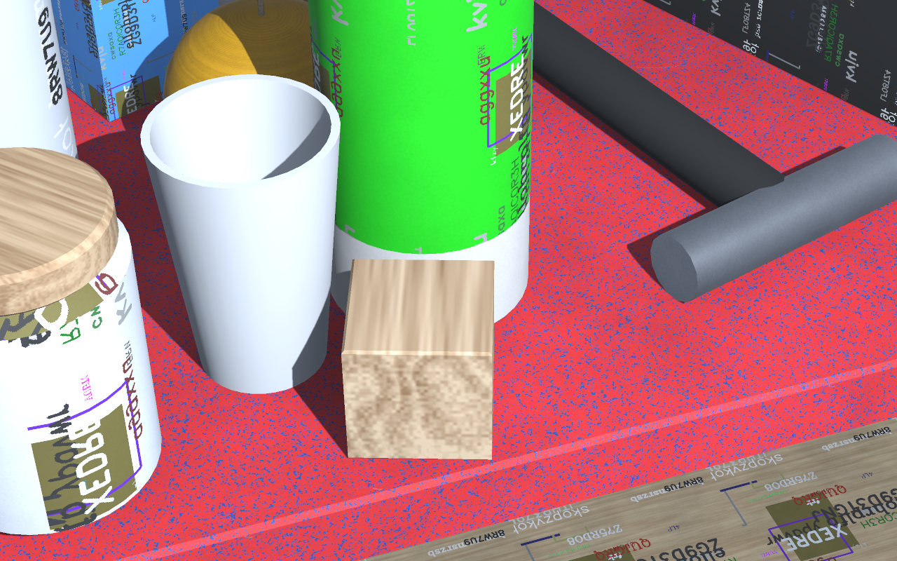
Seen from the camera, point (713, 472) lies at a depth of 182.3 cm.
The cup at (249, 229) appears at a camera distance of 58.2 cm.
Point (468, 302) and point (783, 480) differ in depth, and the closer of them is point (468, 302).
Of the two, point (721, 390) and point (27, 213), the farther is point (721, 390).
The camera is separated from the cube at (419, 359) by 58.3 cm.
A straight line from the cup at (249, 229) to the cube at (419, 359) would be 6.9 cm long.
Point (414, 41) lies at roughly 57.9 cm from the camera.
